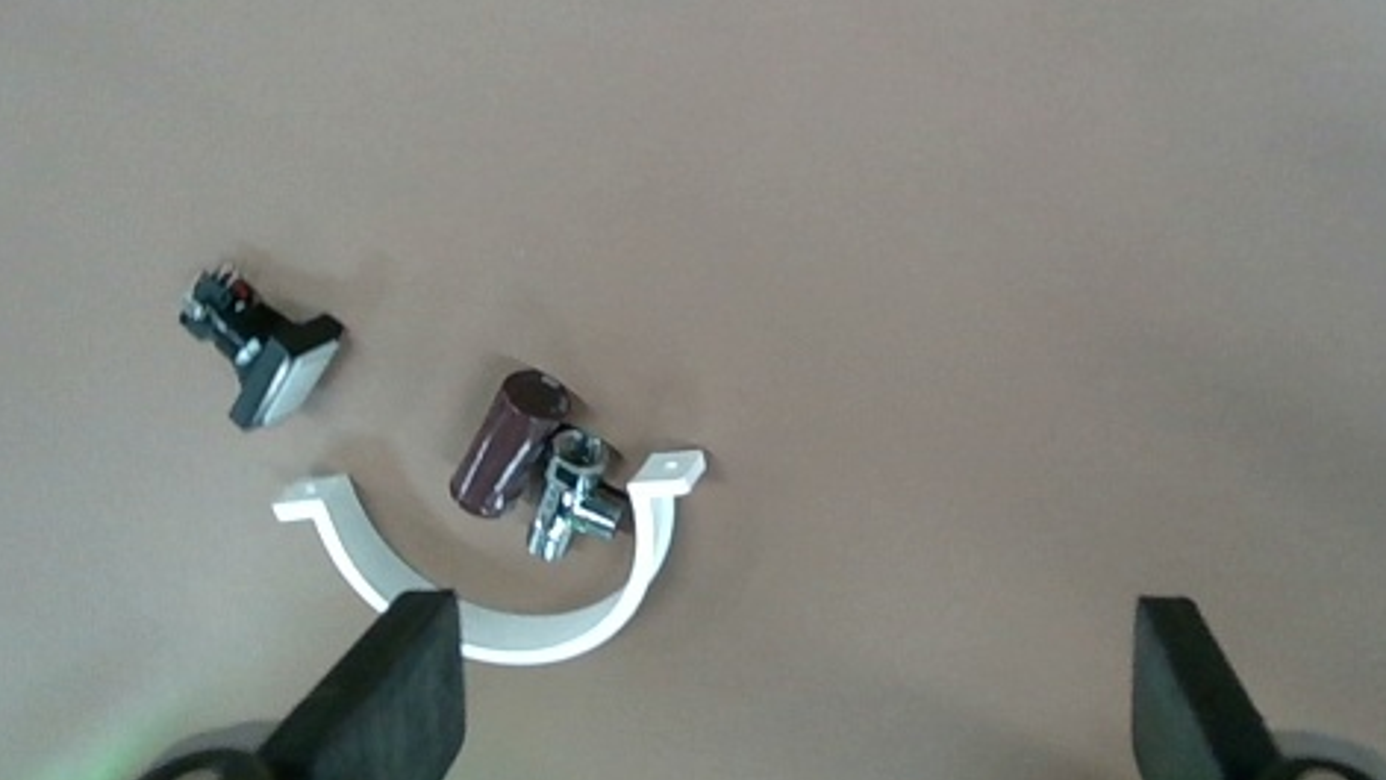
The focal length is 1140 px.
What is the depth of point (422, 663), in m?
0.138
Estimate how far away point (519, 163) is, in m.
0.450
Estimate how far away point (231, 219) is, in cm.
47.9
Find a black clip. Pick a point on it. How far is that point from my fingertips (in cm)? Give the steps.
Where the fingertips would meet: pixel (796, 658), depth ≈ 16.4 cm
Black clip: pixel (266, 348), depth ≈ 47.4 cm
Forward = object depth − fingertip depth = 47.4 − 16.4 = 31.0 cm
Right of the fingertips ≈ -24.1 cm
Down from the fingertips ≈ -1.2 cm
Total distance = √(forward² + right² + down²) = √(31.0² + (-24.1)² + (-1.2)²) = 39.3 cm
